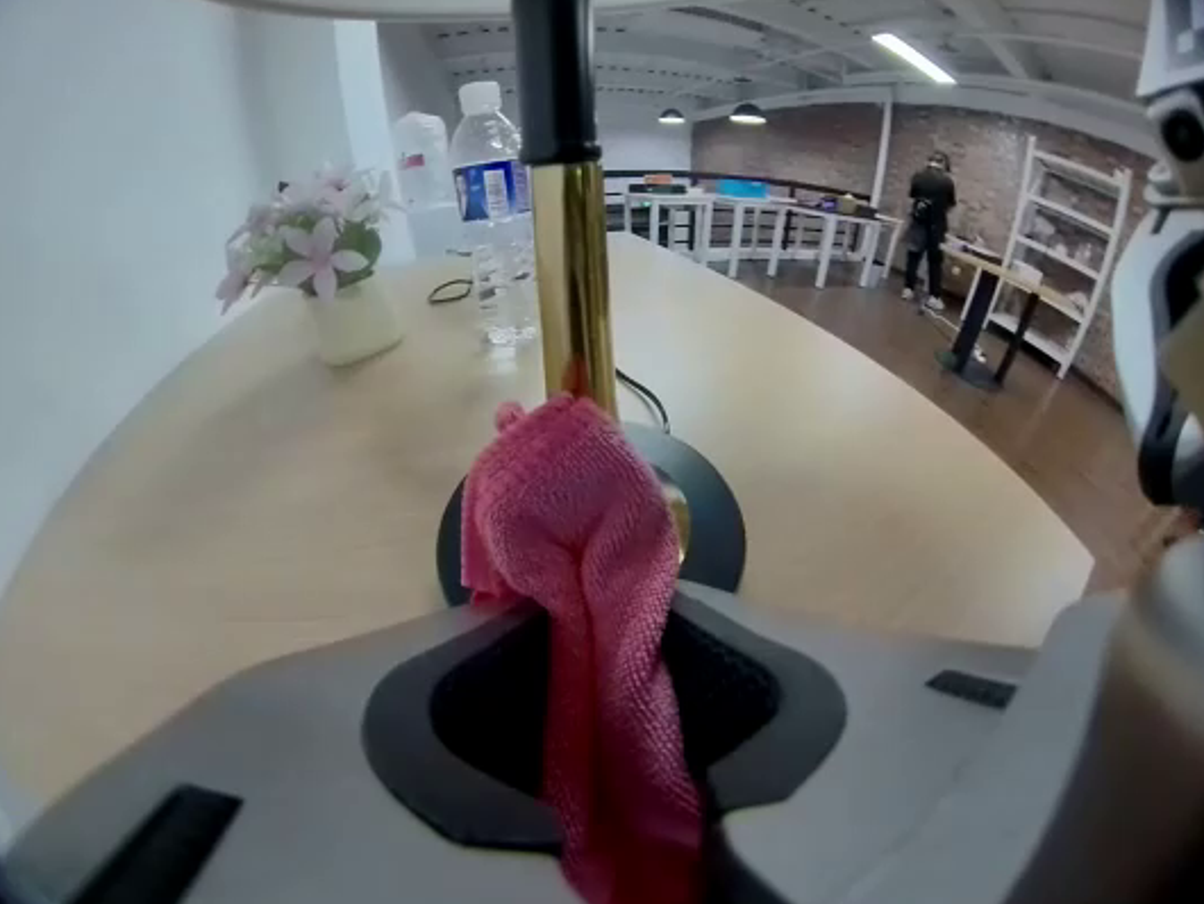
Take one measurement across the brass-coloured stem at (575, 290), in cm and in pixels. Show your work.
Real size: about 2.0 cm
Endpoints: (540, 293), (608, 289)
Apparent size = sqrt((608 - 540)^2 + (293 - 289)^2) = 68 px
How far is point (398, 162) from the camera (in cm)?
131.7
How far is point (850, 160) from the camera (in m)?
3.138
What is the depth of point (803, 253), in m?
3.394
